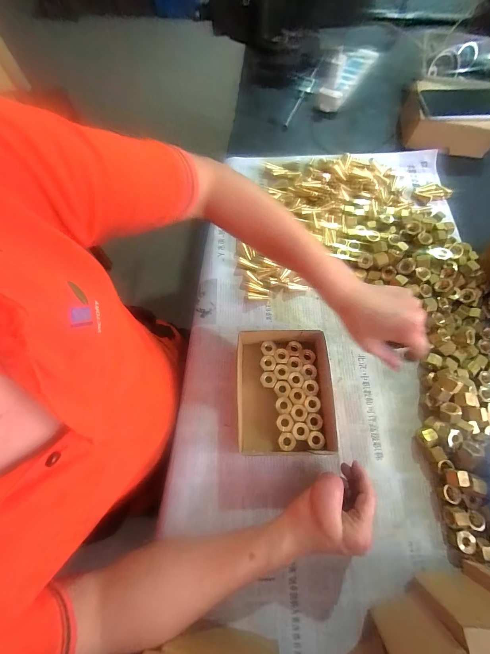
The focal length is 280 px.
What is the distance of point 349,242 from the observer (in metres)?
0.480

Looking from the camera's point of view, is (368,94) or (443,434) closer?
(443,434)

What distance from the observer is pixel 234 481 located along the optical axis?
361 millimetres

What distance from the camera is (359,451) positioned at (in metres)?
0.371

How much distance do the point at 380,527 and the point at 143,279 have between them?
1.300 m

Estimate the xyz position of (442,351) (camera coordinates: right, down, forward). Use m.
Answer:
(0.286, 0.035, 0.401)

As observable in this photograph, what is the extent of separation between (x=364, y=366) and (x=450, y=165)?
494 millimetres

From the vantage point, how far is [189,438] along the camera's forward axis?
1.255 ft

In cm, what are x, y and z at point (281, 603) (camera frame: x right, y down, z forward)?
(4.2, 31.4, 31.5)

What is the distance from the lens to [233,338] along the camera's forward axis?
0.428 meters

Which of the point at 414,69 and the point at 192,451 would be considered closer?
the point at 192,451

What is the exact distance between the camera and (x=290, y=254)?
32.6cm

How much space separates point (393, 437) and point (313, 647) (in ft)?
0.806

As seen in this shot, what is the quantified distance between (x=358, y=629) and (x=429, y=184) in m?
0.687

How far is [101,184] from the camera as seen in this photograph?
233 mm

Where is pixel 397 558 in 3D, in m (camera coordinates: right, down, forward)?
(0.182, 0.275, 0.329)

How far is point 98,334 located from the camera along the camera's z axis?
0.257 metres

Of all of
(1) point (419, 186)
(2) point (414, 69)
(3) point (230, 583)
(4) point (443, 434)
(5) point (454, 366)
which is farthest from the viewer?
(2) point (414, 69)

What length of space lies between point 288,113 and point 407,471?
73.9cm

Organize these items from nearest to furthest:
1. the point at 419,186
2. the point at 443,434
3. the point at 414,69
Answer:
the point at 443,434 → the point at 419,186 → the point at 414,69

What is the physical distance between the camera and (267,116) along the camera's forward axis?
0.645m

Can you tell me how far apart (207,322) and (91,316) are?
20.8 cm

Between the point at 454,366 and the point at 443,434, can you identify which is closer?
the point at 443,434
